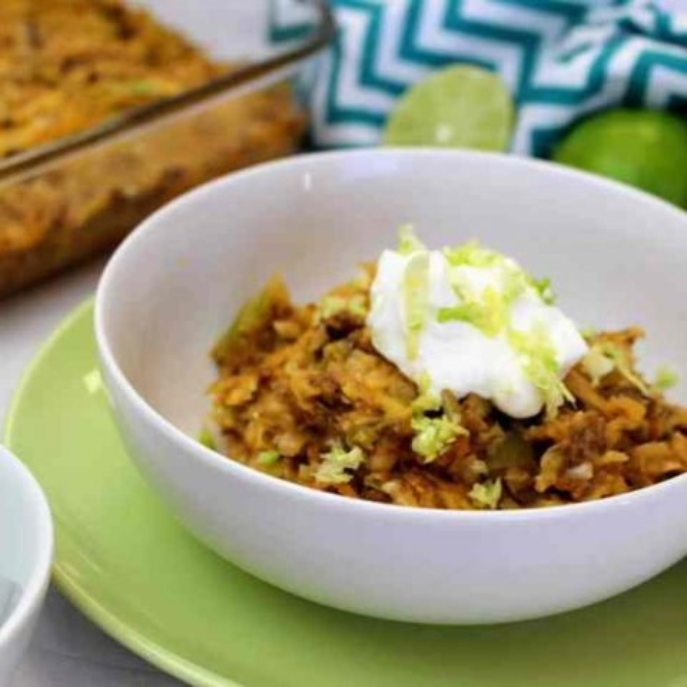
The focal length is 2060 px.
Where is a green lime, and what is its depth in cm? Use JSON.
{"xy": [454, 112], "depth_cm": 74.7}
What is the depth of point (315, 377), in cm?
54.0
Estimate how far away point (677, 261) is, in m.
0.601
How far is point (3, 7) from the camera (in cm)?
79.9
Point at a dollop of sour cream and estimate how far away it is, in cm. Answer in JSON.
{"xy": [473, 325], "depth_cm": 53.1}
